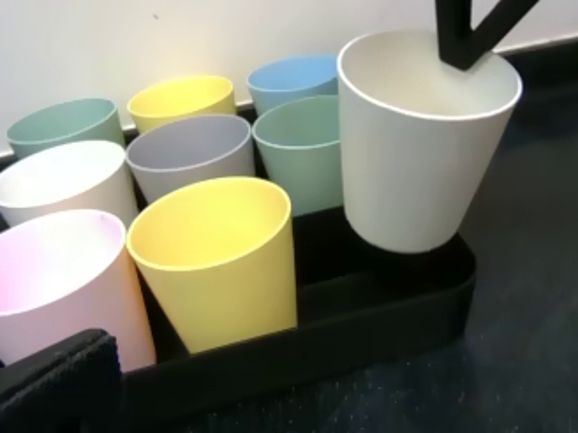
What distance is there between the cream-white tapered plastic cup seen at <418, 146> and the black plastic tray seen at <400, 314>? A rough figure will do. Approximately 4in.
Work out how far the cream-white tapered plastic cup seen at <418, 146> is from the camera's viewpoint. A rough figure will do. Approximately 8in.
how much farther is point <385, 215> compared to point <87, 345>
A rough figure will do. Approximately 6in.
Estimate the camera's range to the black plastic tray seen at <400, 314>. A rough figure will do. Approximately 11in.
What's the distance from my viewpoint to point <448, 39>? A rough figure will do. Approximately 9in.
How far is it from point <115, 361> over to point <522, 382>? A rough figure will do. Approximately 8in.
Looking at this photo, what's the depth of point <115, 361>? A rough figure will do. Approximately 4in.
